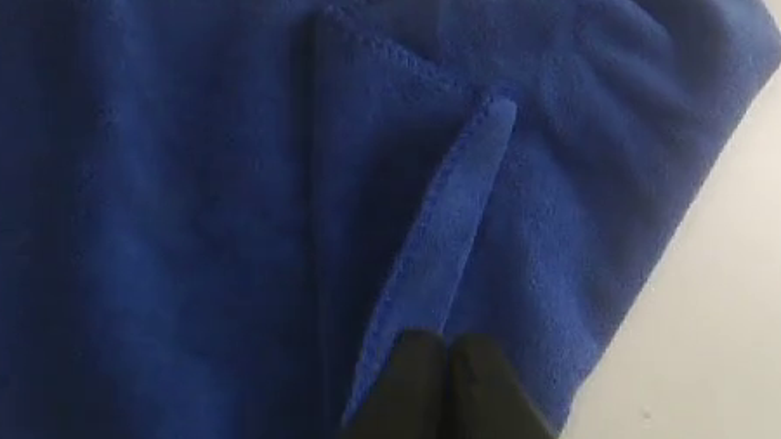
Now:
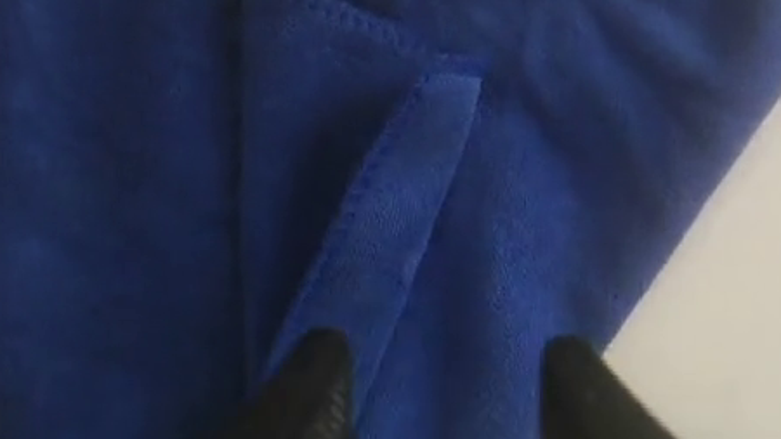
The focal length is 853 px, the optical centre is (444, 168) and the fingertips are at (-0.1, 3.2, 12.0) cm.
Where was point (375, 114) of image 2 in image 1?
[438, 133]
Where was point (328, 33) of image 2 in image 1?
[389, 71]
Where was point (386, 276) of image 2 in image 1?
[448, 268]
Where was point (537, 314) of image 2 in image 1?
[563, 299]
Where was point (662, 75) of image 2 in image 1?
[646, 109]
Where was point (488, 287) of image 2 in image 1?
[524, 277]
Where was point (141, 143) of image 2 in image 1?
[228, 159]
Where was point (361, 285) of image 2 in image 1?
[433, 275]
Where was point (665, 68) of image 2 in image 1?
[648, 104]
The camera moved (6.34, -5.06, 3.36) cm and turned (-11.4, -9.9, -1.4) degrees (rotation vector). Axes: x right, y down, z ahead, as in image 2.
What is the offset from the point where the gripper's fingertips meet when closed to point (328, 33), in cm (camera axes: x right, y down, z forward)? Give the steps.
In image 1: (389, 71)
Lens distortion: small
Corrected for the turn = (389, 71) rotated by (11.4, 9.9, 1.4) degrees = (543, -108)
Parallax in x = 543 - 328 = 215 px
Pixels from centre = 543 - 444 = 99 px
Depth = (focal length · move right - pixels from centre · move ahead) / parallax = (853 · 6.34 - 99 · 3.36) / 215 = (5408.02 - 332.64) / 215 = 5075.38 / 215 = 23.6 cm
Right of the camera = (x - centre x) · depth / focal length = (328 - 444) · 23.6 / 853 = -3.2 cm
Down from the camera = (y - centre y) · depth / focal length = (33 - 168) · 23.6 / 853 = -3.7 cm
From the fingertips = (right, down, depth) - fingertips = (-3.2, -3.7, 23.6) - (-0.1, 3.2, 12.0) = (-3.1, -6.9, 11.6) cm
If I closed now, would that point be between the fingertips? no
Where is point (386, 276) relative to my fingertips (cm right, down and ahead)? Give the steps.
In image 1: (448, 268)
Lens distortion: small
Corrected for the turn = (448, 268) rotated by (11.4, 9.9, 1.4) degrees = (597, 99)
Parallax in x = 597 - 386 = 211 px
Pixels from centre = 597 - 444 = 153 px
Depth = (focal length · move right - pixels from centre · move ahead) / parallax = (853 · 6.34 - 153 · 3.36) / 211 = (5408.02 - 514.08) / 211 = 4893.94 / 211 = 23.2 cm
Right of the camera = (x - centre x) · depth / focal length = (386 - 444) · 23.2 / 853 = -1.6 cm
Down from the camera = (y - centre y) · depth / focal length = (276 - 168) · 23.2 / 853 = 2.9 cm
From the fingertips = (right, down, depth) - fingertips = (-1.6, 2.9, 23.2) - (-0.1, 3.2, 12.0) = (-1.5, -0.3, 11.2) cm
If I closed now, would that point be between the fingertips? no
